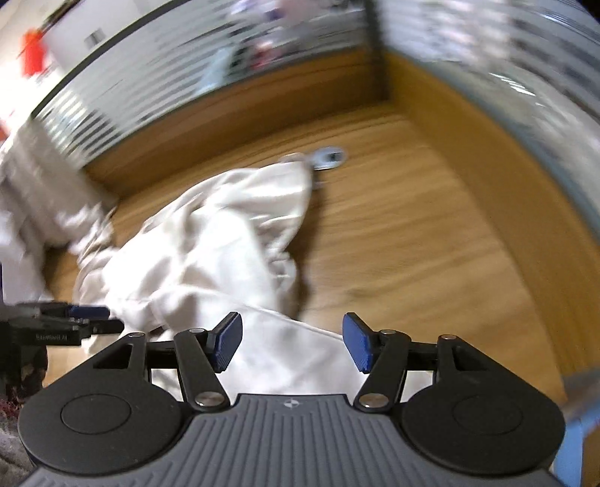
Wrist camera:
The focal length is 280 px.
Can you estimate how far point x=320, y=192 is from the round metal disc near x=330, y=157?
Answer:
about 2.9 inches
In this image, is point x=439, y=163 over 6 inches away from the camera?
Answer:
yep
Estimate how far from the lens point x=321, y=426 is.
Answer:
about 1.9 inches
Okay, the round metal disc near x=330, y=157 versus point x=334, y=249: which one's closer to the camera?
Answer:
point x=334, y=249
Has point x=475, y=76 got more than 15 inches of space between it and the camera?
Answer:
nope
